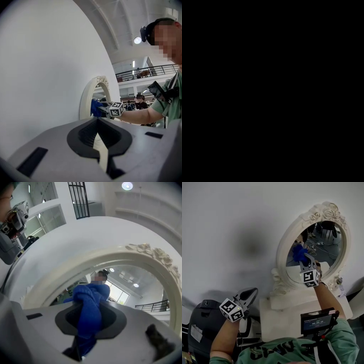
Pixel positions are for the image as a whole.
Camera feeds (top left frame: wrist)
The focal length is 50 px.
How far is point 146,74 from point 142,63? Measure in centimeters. 252.2 centimeters.
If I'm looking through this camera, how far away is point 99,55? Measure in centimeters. 74.0 centimeters.
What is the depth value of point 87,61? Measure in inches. 17.4 inches.
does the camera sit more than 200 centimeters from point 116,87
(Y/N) N.
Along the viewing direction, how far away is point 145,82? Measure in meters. 2.455 meters.
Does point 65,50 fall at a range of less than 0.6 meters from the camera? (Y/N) Y.
